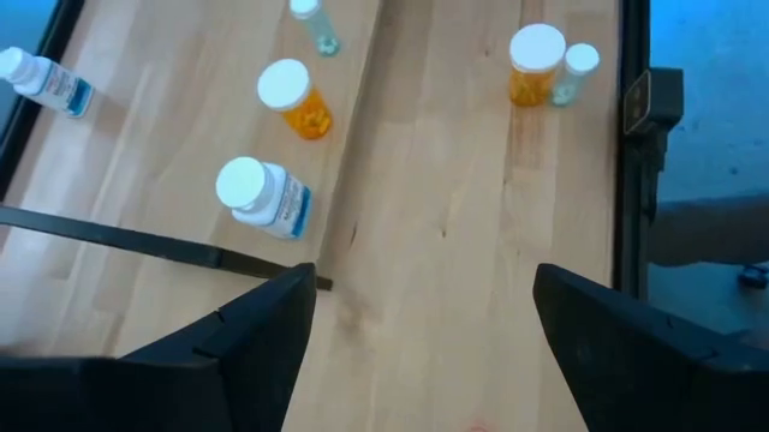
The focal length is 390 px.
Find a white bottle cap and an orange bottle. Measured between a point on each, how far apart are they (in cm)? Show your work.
White bottle cap: pixel (537, 42), depth: about 32.9 cm
Orange bottle: pixel (290, 95), depth: about 31.2 cm
Offset in the image plane: about 21.3 cm
Depth offset = 32.9 - 31.2 = 1.7 cm
Total distance = sqrt(offset in the image plane^2 + depth offset^2) = sqrt(21.3^2 + 1.7^2) = 21.4 cm
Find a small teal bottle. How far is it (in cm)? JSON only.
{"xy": [319, 23], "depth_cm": 35.6}
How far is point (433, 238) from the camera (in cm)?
37.1
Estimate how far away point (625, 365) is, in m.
0.071
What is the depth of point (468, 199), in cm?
37.5
